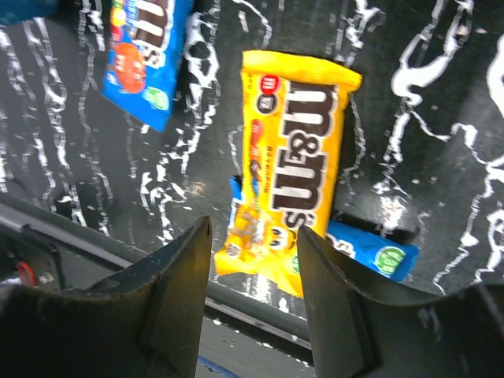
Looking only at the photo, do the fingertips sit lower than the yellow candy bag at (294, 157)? Yes.
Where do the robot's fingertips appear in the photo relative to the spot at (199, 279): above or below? Above.
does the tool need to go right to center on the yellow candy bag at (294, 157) Yes.
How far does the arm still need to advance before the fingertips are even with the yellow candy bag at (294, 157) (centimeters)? Around 4.0 cm.
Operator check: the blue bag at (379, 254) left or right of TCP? Right.
